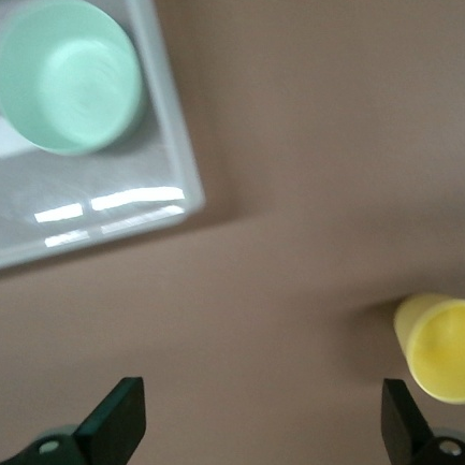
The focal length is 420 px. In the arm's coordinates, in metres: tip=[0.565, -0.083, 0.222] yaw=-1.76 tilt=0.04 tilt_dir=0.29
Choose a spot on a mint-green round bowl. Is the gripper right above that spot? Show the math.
Mint-green round bowl: at (64, 76)
Spot straight below the gripper: (282, 301)
Error right in the picture ≈ -0.191 m
Error up in the picture ≈ 0.208 m
Picture right, in the arm's axes = (cos(yaw), sin(yaw)) = (cos(-1.76), sin(-1.76)) = (-0.188, -0.982)
Picture up, in the arm's axes = (-sin(yaw), cos(yaw)) = (0.982, -0.188)
Move = error right × picture right + error up × picture up = -0.191 × (-0.188, -0.982) + 0.208 × (0.982, -0.188) = (0.240, 0.148) m
New position = tip + move = (0.565, -0.083) + (0.240, 0.148) = (0.805, 0.065) m
Length of the move = √(0.240² + 0.148²) = 0.282 m
Lined up (within 0.02 m)? 0.282 ≥ 0.02, so no
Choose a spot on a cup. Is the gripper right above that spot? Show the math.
Cup: at (453, 342)
Spot straight below the gripper: (282, 301)
Error right in the picture ≈ 0.153 m
Error up in the picture ≈ -0.037 m
Picture right, in the arm's axes = (cos(yaw), sin(yaw)) = (cos(-1.76), sin(-1.76)) = (-0.188, -0.982)
Picture up, in the arm's axes = (-sin(yaw), cos(yaw)) = (0.982, -0.188)
Move = error right × picture right + error up × picture up = 0.153 × (-0.188, -0.982) + (-0.037) × (0.982, -0.188) = (-0.065, -0.143) m
New position = tip + move = (0.565, -0.083) + (-0.065, -0.143) = (0.500, -0.226) m
Length of the move = √((-0.065)² + (-0.143)²) = 0.157 m
Lined up (within 0.02 m)? 0.157 ≥ 0.02, so no
